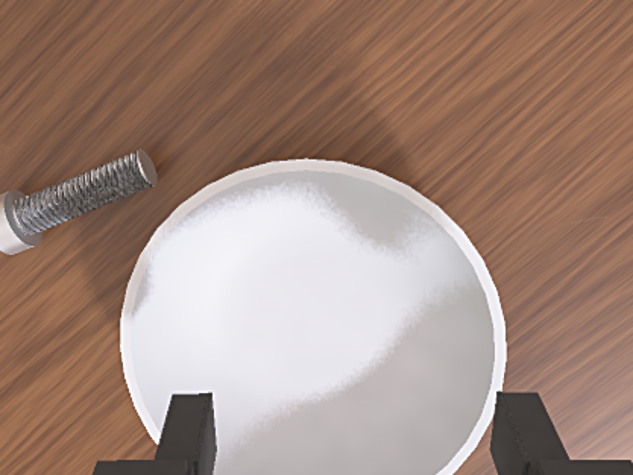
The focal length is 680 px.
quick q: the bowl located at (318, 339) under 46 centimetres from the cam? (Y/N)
Y

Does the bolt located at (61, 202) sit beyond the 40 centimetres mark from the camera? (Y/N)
N

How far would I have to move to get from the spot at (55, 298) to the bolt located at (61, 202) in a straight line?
3.9 centimetres

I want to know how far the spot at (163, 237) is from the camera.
18.6 centimetres

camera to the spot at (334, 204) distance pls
19.9 centimetres

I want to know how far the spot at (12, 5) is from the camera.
20.3 centimetres

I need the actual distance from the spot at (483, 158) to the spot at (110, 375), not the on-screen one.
14.0 centimetres

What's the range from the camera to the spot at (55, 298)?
22.3 centimetres

